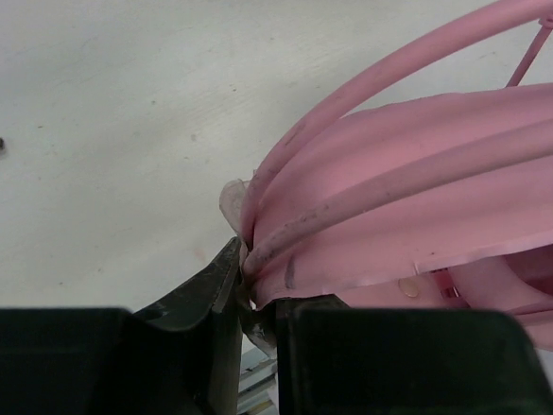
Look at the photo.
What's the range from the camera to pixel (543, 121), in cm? It's about 7.7 centimeters away.
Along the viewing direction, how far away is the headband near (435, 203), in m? Roughly 0.085 meters.
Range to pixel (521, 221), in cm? The camera is 7.7 centimeters from pixel (521, 221).
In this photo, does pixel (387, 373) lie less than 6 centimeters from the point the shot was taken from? Yes
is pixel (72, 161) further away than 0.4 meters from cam No
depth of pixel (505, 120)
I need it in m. 0.084 meters or so.
